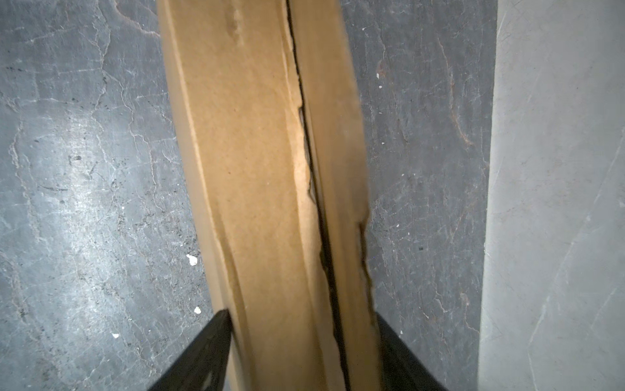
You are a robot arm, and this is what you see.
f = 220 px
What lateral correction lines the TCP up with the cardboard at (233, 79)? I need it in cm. 2.1 centimetres to the left, roughly.
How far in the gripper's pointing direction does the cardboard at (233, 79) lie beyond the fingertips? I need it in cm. 2.1 centimetres or so.
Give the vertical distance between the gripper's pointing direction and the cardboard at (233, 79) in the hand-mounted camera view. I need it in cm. The cardboard at (233, 79) is 8.7 centimetres up.
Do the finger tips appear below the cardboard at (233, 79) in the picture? Yes.
